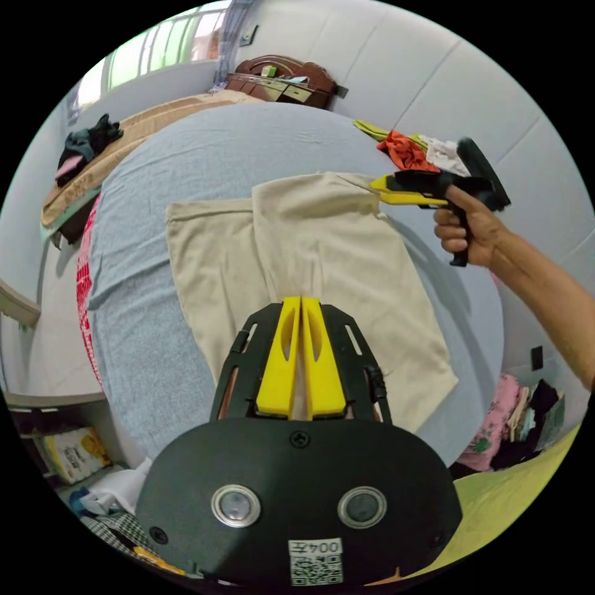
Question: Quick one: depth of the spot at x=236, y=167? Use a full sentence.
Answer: From where the picture was taken, the spot at x=236, y=167 is about 0.238 metres away.

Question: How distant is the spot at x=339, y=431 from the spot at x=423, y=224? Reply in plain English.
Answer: Straight-line distance, the spot at x=423, y=224 to the spot at x=339, y=431: 0.470 metres.

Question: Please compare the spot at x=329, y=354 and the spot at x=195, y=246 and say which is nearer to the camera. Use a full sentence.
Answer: Measured from the camera, the closer of the spot at x=329, y=354 and the spot at x=195, y=246 is the spot at x=329, y=354.

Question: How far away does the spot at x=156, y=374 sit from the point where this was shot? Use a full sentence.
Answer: Along the camera's viewing axis, the spot at x=156, y=374 is 0.129 metres out.

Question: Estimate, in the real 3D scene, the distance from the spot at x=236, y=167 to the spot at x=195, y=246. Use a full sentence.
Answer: The Euclidean distance from the spot at x=236, y=167 to the spot at x=195, y=246 measures 0.195 metres.

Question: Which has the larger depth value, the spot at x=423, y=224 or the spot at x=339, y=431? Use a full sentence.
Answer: Seen from the camera, of the spot at x=423, y=224 and the spot at x=339, y=431 the further one is the spot at x=423, y=224.

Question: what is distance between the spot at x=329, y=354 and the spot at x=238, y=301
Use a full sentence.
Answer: The distance separating the spot at x=329, y=354 and the spot at x=238, y=301 is roughly 0.109 metres.

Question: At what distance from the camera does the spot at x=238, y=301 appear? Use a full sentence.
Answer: As far as I can tell, the spot at x=238, y=301 is 0.159 metres from the camera.

